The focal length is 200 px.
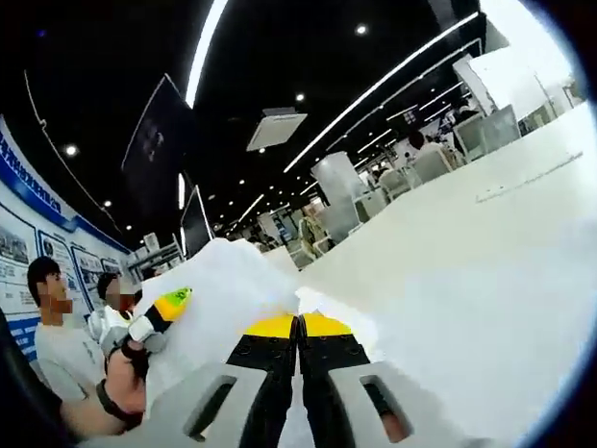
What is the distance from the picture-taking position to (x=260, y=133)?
10.017ft

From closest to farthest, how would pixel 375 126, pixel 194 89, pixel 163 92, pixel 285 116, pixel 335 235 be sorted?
1. pixel 163 92
2. pixel 194 89
3. pixel 335 235
4. pixel 285 116
5. pixel 375 126

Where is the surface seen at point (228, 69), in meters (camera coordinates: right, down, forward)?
(-0.840, -1.856, 1.802)

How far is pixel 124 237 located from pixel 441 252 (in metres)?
5.695

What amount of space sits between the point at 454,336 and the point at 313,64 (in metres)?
3.262

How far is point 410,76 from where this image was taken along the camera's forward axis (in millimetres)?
3344

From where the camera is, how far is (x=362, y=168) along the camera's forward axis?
5.432 metres

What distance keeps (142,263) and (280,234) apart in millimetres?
3638

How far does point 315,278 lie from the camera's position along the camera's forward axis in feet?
1.382

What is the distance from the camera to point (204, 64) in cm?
128.3

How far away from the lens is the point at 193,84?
1.444 m

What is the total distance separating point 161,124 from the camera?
1.875ft

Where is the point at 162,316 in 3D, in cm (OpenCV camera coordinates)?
(-15.9, 10.9, 18.0)

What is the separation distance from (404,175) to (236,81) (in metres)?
2.914

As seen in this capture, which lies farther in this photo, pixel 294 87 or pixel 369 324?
pixel 294 87

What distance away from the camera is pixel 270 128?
3.081 metres

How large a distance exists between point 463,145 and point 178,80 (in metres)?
3.259

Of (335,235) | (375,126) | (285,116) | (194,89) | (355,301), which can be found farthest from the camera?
(375,126)

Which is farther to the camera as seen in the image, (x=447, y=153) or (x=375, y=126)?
(x=375, y=126)

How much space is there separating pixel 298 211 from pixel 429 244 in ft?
16.974

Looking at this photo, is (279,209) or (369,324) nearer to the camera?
(369,324)

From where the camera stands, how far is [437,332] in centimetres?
10.7

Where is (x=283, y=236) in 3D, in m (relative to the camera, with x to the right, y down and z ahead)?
(-0.403, 0.340, 5.298)
